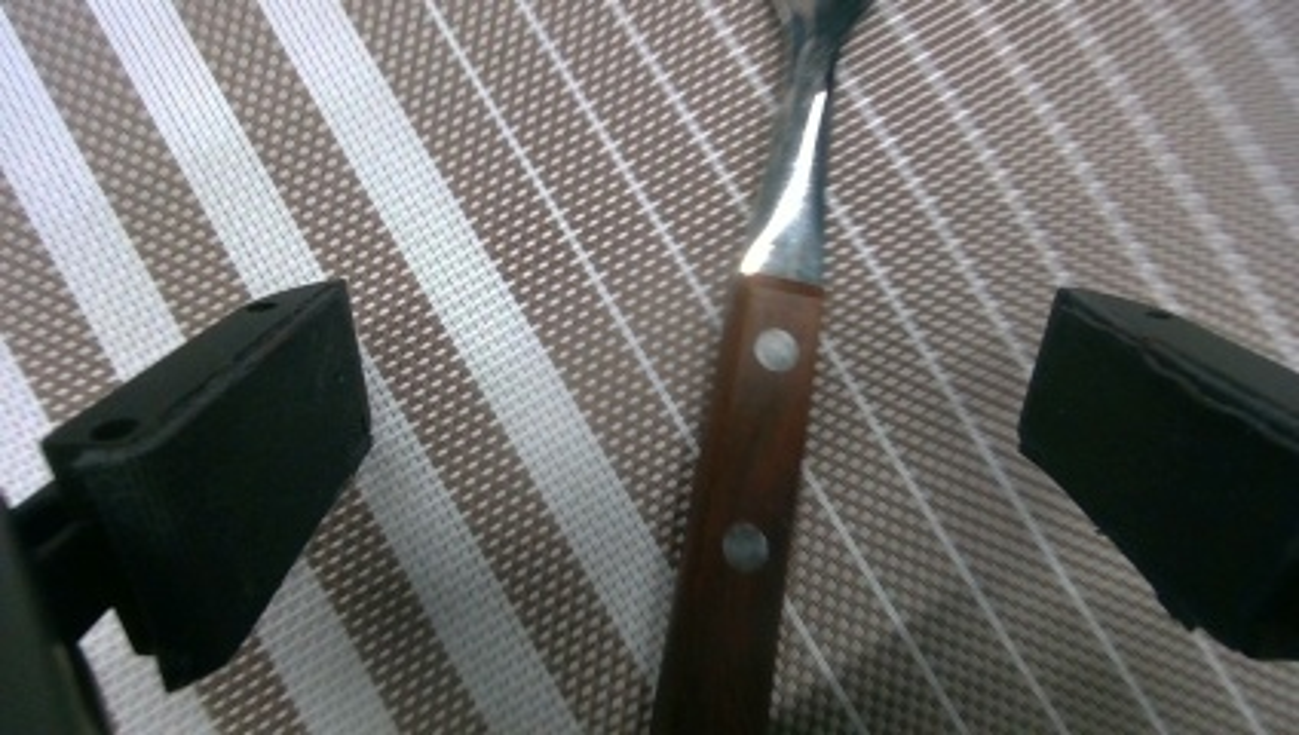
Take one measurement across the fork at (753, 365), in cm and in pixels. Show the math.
Actual size ≈ 1.2 cm
Edge pixels: (716, 361), (814, 374)
Size in the image = √((814 − 716)² + (374 − 361)²) = 99 px
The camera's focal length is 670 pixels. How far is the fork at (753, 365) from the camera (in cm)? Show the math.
Depth = focal length × actual size ÷ size in the image = 670 × 1.2 ÷ 99 = 8.1 cm
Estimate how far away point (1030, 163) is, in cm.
10.5
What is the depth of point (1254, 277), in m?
0.105
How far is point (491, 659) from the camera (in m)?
0.094
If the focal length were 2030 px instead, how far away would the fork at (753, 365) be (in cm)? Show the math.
Depth = focal length × actual size ÷ size in the image = 2030 × 1.2 ÷ 99 = 24.6 cm
